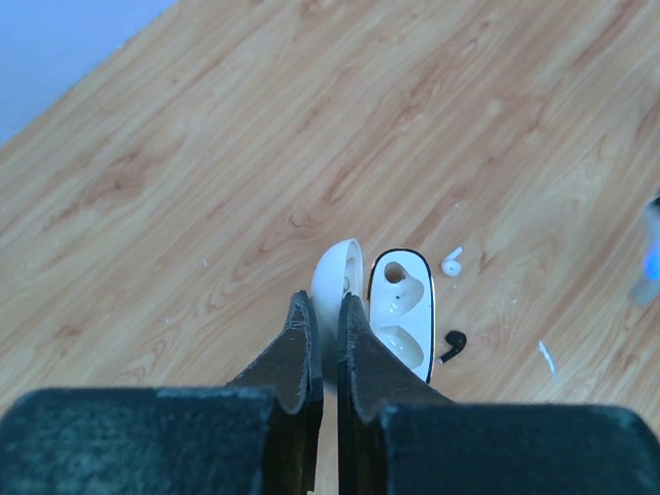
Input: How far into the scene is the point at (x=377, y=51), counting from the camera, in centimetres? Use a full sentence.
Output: The depth of the point at (x=377, y=51) is 51.7 centimetres.
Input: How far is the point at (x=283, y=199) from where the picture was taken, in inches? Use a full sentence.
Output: In this image, the depth of the point at (x=283, y=199) is roughly 18.1 inches.
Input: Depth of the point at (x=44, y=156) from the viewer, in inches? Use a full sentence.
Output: The estimated depth of the point at (x=44, y=156) from the camera is 20.0 inches.
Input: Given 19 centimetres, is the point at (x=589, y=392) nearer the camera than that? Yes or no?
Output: no
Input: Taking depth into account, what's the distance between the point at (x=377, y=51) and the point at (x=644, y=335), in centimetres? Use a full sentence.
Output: The distance of the point at (x=377, y=51) from the point at (x=644, y=335) is about 39.8 centimetres.
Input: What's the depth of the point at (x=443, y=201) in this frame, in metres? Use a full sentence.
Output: The point at (x=443, y=201) appears at a camera distance of 0.441 metres.
